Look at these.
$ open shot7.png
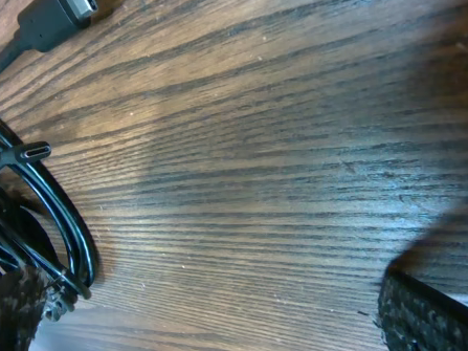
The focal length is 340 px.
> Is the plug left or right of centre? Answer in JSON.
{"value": "left"}
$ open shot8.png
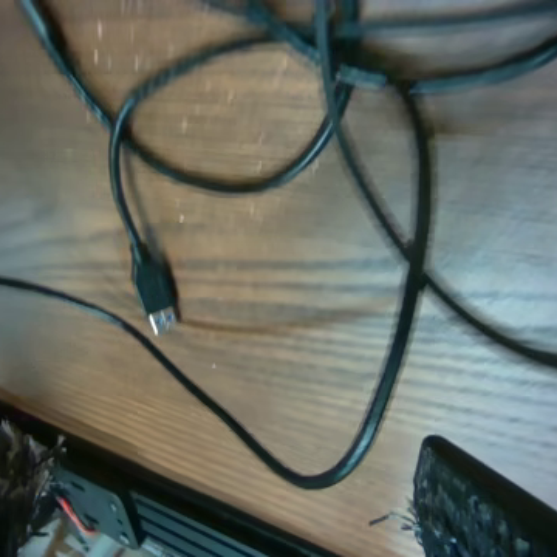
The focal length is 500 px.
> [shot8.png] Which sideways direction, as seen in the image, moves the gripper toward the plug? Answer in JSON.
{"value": "left"}
